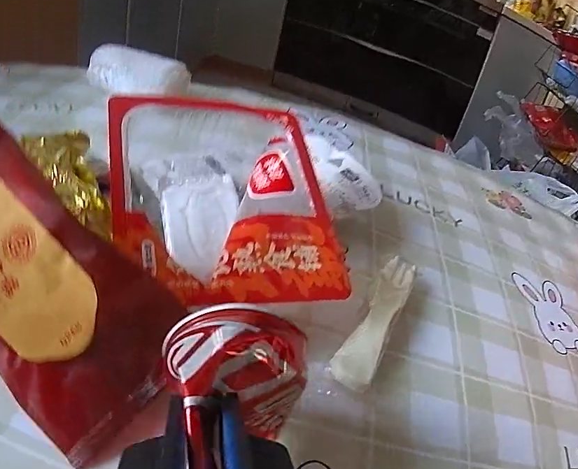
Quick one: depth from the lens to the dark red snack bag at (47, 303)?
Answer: 0.153m
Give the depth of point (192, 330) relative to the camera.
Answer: 0.123m
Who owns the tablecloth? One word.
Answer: Unknown
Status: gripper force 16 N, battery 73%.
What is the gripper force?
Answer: The gripper force is 16 N.
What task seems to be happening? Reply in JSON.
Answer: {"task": "picking up litter from a table"}
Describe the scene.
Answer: A table with a checked cloth is scattered with empty packaging and other litter. A gripper is at the bottom edge, close to a red and white item. Dark cabinets and a rack holding bags and other things are in the background.
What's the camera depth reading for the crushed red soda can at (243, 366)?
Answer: 0.121m
